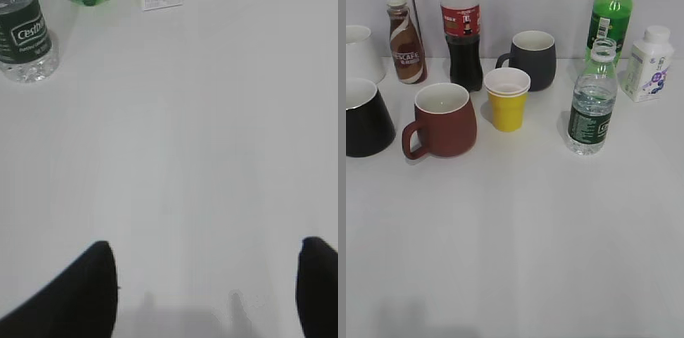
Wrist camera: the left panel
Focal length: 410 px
The side of the gripper that the cestbon seen at (14, 40) is on is the left.
